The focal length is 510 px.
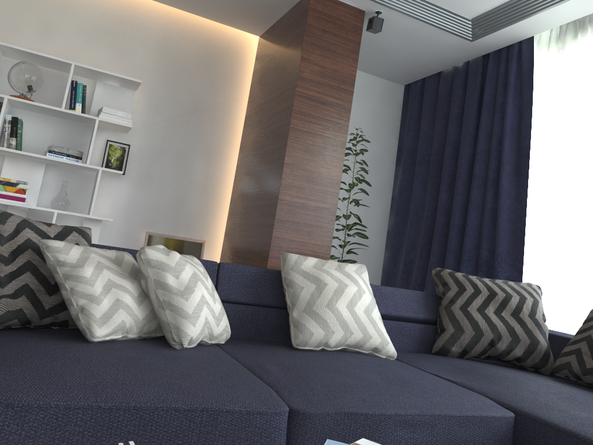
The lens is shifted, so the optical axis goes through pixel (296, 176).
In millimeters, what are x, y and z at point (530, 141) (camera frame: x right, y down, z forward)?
(1685, -257, 3679)

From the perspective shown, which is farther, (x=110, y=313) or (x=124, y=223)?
(x=124, y=223)

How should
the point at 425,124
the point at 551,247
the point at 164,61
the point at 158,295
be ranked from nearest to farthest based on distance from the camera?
the point at 158,295, the point at 551,247, the point at 164,61, the point at 425,124

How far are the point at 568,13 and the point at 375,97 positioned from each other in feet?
6.47

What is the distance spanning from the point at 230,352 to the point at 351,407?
0.61m

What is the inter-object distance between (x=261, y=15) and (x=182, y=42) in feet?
2.46

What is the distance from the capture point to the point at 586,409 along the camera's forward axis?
5.71 ft

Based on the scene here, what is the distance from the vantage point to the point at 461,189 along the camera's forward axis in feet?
13.6

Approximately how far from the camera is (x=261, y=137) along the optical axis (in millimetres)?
3961

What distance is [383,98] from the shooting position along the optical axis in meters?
5.10

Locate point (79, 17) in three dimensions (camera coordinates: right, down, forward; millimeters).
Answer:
(-1724, -1266, 4056)

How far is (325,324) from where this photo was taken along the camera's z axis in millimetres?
2082

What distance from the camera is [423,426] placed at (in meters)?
1.50

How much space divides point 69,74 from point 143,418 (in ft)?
10.3

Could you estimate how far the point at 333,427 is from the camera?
1.38 meters

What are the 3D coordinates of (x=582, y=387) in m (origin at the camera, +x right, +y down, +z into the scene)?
(1.22, 0.90, 2.18)

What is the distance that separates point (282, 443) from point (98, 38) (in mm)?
3664

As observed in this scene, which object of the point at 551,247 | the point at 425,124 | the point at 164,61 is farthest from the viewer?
the point at 425,124

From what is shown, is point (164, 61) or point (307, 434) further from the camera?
point (164, 61)

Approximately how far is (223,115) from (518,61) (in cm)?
245

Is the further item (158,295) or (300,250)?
(300,250)

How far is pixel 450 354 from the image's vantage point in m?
2.49

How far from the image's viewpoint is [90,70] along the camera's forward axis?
12.5 ft
